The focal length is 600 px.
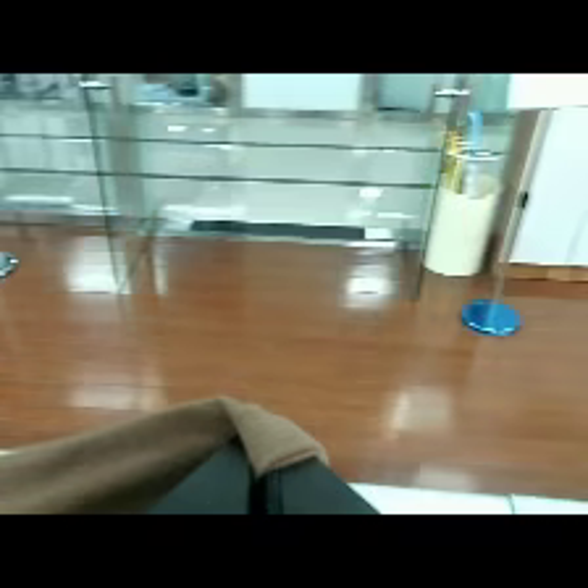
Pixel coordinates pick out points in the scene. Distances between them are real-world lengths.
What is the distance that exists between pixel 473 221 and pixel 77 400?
0.90 metres

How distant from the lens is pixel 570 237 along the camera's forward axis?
52.20 inches

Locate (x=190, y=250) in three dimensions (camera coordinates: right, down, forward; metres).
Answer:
(-0.157, -0.183, 1.449)

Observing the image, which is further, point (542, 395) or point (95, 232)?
point (95, 232)

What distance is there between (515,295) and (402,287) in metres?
0.24

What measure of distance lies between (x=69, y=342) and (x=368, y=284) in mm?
648

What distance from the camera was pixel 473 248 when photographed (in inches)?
52.95

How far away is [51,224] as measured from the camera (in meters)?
1.55

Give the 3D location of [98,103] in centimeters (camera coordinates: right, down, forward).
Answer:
(-35.6, -50.6, 136.6)

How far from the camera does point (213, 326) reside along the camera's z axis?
1207mm

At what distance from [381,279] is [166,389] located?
57.7 centimetres

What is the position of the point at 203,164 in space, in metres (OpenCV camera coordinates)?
(-0.125, -0.392, 1.447)

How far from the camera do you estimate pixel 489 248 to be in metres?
1.37

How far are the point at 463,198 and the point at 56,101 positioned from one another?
926 mm

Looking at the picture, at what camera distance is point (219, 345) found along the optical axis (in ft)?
3.81

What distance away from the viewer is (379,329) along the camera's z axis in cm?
120.7

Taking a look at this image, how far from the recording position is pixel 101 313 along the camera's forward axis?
4.073ft

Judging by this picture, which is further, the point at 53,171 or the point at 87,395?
the point at 53,171

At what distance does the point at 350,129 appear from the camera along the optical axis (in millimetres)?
1354

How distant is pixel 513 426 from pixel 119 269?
880mm

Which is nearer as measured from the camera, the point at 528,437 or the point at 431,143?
the point at 528,437
